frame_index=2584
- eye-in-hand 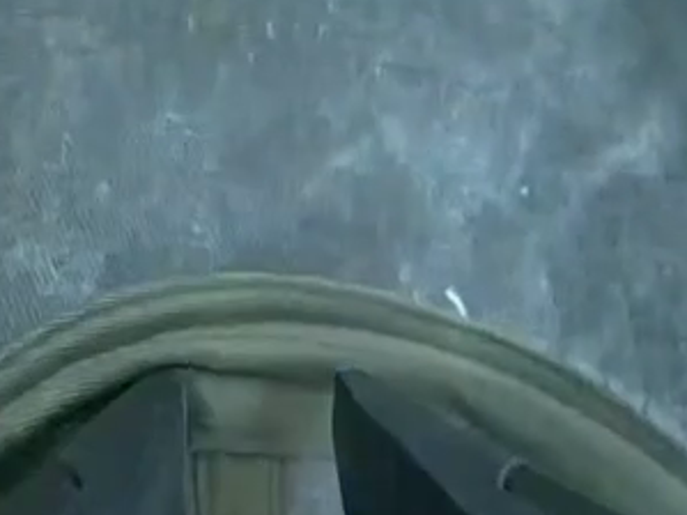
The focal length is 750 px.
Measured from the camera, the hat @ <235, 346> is eleven centimetres away.
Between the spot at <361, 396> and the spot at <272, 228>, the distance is four centimetres.
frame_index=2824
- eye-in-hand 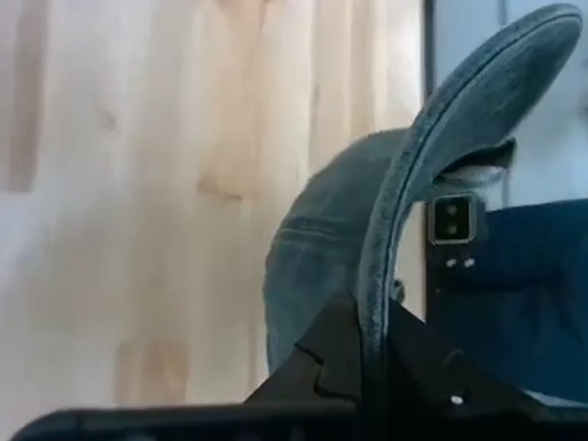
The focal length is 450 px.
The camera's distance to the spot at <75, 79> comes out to twenty-six centimetres.
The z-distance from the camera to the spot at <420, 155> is nine centimetres.
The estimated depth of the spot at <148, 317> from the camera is twenty-seven centimetres.
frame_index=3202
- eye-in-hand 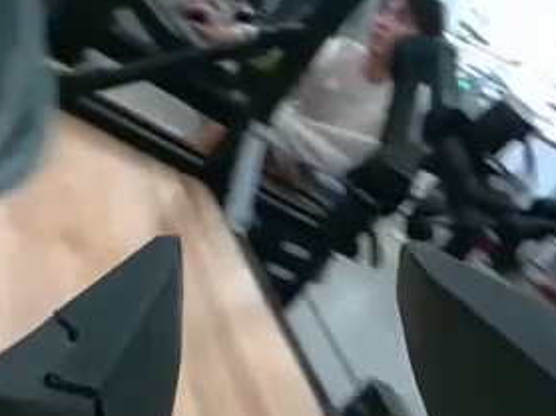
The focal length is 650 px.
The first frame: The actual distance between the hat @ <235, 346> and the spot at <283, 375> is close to one centimetre.
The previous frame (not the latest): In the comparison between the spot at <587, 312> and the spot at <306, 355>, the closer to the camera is the spot at <306, 355>.
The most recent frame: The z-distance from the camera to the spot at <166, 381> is nine centimetres.
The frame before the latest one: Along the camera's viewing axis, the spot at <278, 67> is thirty-four centimetres out.
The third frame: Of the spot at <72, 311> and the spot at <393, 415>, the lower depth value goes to the spot at <72, 311>.
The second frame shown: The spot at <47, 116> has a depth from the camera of twenty-five centimetres.
